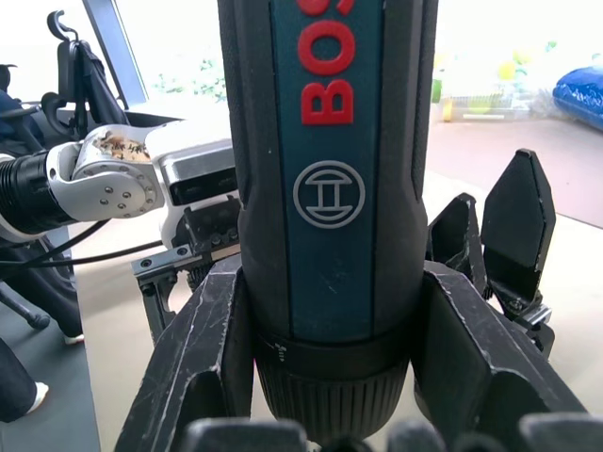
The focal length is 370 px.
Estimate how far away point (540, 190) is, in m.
0.152
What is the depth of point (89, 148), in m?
0.232
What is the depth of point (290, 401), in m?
0.081
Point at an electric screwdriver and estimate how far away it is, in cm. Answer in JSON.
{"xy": [330, 77], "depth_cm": 5.7}
